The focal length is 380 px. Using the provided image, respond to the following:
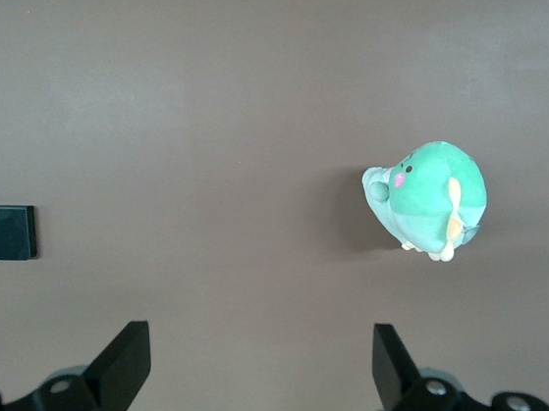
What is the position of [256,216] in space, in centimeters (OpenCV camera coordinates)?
(-2.7, 1.6, 58.4)

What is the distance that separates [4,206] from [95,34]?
29.4 cm

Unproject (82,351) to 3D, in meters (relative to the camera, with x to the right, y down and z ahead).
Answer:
(-0.312, 0.238, 0.634)

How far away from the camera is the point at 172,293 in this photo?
2.003 ft

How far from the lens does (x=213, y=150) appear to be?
0.571 metres

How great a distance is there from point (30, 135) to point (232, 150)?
0.306 meters

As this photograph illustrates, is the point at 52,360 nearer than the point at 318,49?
No

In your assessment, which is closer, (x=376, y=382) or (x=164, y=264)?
(x=376, y=382)

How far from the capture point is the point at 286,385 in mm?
627

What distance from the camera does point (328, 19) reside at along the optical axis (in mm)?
532

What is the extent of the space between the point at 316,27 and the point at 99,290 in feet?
1.715

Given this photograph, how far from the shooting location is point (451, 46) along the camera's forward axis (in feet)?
1.736

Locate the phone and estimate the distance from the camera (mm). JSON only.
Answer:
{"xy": [8, 231], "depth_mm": 591}

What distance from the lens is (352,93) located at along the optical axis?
0.547m

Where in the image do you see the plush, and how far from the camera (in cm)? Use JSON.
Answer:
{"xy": [428, 199], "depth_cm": 39.4}

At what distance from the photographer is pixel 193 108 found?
562mm

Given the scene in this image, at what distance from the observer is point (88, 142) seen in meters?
0.579

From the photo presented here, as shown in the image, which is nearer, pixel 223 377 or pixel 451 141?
pixel 451 141

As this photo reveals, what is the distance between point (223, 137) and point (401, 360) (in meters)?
0.486
